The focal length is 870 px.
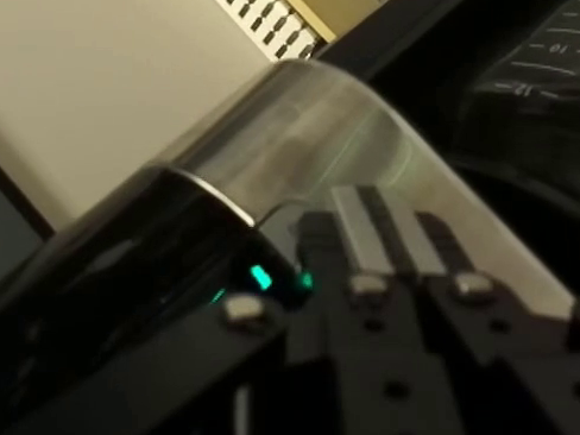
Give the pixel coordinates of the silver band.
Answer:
[304, 131]

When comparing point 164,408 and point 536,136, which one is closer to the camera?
point 164,408

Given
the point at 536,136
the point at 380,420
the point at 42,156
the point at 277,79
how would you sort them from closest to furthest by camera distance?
the point at 380,420, the point at 277,79, the point at 536,136, the point at 42,156

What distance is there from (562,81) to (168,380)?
207 mm

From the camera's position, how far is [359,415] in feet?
0.316

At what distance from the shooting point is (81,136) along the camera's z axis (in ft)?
1.860

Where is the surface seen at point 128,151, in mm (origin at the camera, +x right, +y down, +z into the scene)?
(-108, -44, 576)

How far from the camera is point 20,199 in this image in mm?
558

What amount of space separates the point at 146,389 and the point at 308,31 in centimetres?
48.3

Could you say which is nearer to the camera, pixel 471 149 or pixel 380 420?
pixel 380 420

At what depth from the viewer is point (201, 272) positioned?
18.5cm

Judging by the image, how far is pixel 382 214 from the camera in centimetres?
15.9

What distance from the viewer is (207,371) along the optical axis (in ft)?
0.355

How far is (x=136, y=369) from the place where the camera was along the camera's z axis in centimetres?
10.8

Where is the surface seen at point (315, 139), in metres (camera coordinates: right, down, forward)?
(0.006, -0.018, 0.197)

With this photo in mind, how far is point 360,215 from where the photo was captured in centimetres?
15.8

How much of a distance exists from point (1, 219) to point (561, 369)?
49.3 cm

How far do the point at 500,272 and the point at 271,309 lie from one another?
0.276ft
